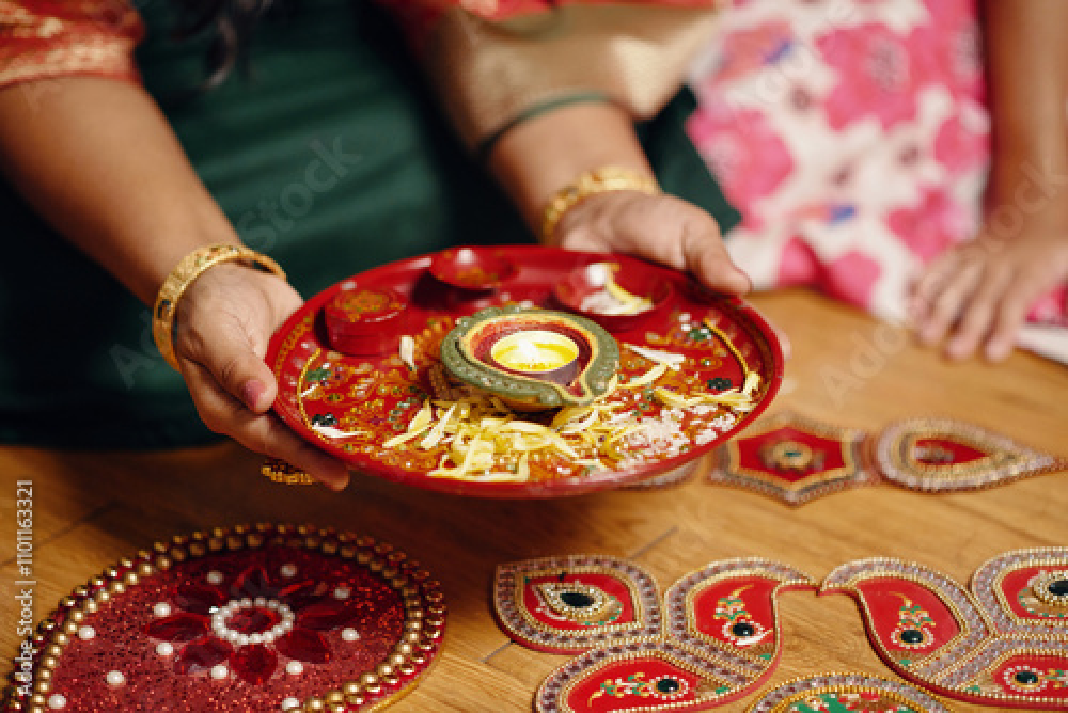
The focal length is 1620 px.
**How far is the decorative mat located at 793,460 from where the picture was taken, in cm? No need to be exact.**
93

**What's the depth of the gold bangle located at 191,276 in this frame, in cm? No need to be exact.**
81

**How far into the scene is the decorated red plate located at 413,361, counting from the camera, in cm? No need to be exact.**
80

